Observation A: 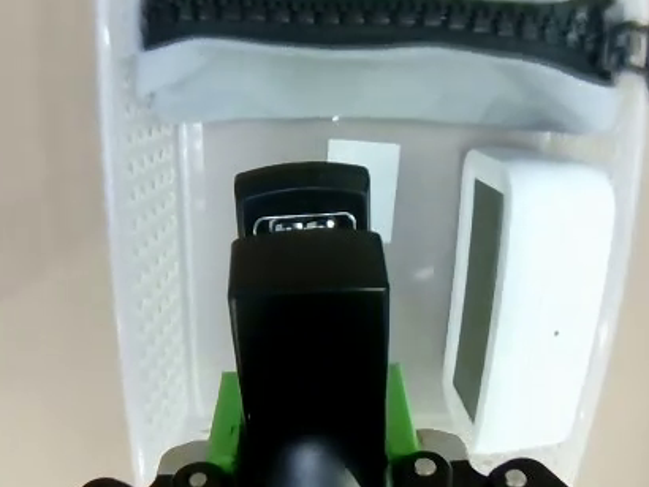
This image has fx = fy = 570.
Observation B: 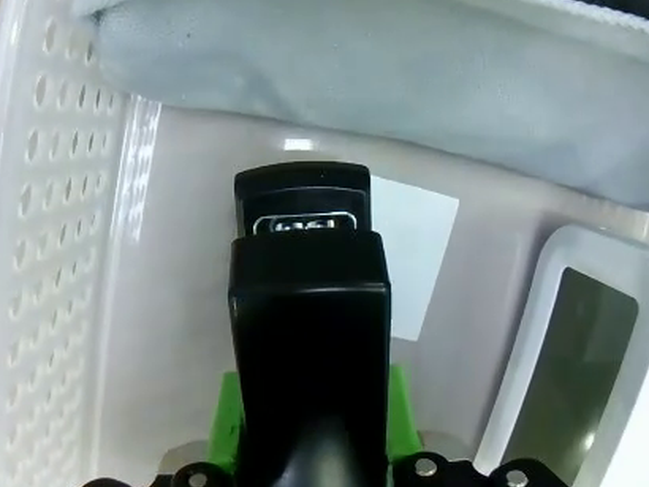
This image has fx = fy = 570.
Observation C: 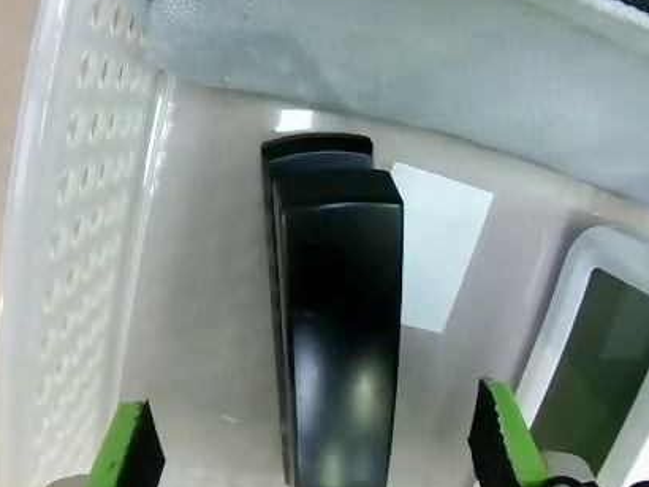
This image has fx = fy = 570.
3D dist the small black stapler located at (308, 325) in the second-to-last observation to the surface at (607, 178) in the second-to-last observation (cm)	11
